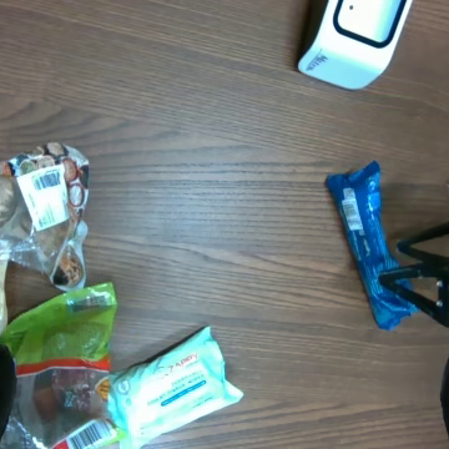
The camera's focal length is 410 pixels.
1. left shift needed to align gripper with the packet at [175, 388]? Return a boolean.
true
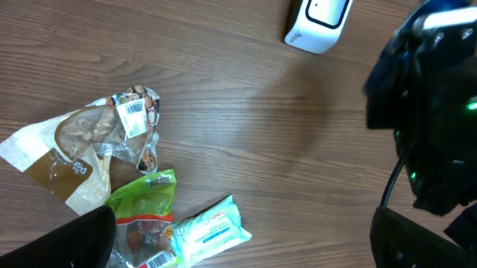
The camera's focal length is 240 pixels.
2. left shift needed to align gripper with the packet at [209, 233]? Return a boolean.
true
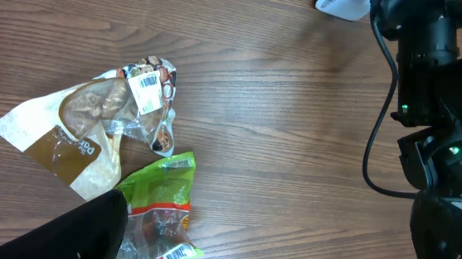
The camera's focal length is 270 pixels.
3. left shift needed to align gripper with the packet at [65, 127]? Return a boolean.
true
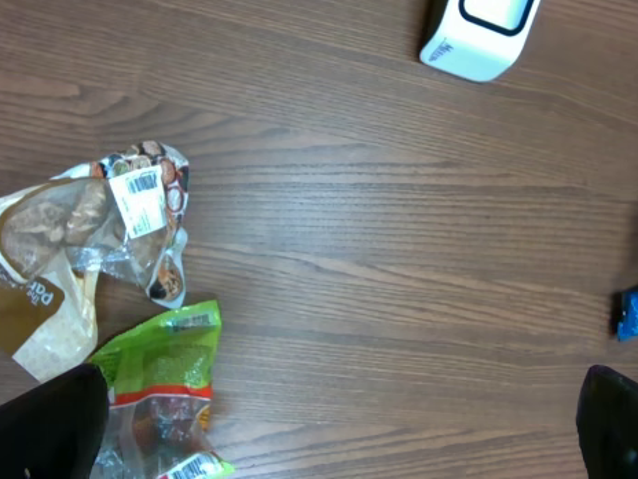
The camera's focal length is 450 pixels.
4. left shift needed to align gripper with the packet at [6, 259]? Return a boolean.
true
